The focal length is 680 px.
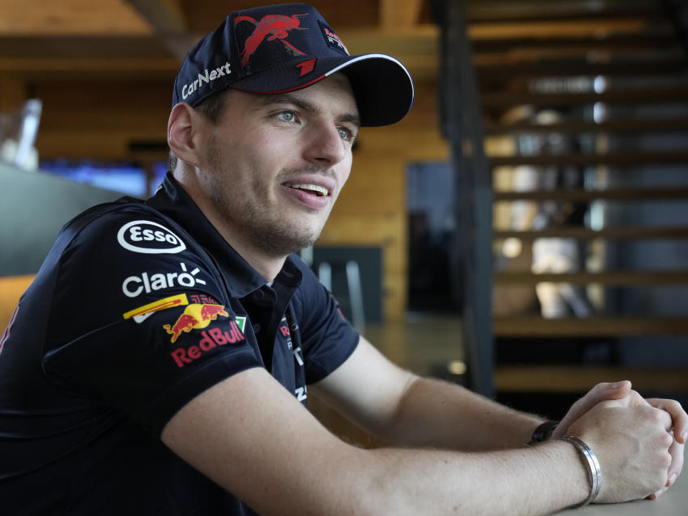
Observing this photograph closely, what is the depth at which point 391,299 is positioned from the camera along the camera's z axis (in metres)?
9.29

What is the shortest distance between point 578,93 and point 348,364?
10.5ft

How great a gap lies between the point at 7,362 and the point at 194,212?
337 millimetres

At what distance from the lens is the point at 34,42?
6.41m

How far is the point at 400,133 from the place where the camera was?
9.12 m

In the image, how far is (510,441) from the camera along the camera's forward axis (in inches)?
47.9

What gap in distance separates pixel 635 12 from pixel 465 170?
7.02ft

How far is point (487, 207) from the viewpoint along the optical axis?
2.81 meters

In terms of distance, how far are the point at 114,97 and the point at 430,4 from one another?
19.1 feet

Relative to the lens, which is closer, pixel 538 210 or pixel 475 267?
pixel 475 267

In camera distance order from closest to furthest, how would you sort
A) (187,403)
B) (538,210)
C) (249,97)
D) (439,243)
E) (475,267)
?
1. (187,403)
2. (249,97)
3. (475,267)
4. (538,210)
5. (439,243)

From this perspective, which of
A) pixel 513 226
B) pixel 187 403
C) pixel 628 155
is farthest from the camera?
pixel 513 226

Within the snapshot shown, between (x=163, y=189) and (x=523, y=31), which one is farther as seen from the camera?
(x=523, y=31)

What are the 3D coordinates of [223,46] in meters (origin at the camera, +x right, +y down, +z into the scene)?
(-0.19, -0.33, 1.08)

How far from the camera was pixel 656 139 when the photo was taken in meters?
4.49

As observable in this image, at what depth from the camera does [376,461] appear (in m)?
0.81

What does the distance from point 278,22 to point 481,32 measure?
5.89m

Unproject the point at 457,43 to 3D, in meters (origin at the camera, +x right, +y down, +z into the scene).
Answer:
(0.64, -1.21, 3.85)

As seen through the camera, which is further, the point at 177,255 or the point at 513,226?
the point at 513,226

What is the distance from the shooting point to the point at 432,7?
4566 mm

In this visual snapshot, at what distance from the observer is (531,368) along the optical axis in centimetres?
313

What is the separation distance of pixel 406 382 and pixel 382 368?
6 cm

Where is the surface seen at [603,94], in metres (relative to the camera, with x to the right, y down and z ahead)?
(1.56, -0.98, 4.10)
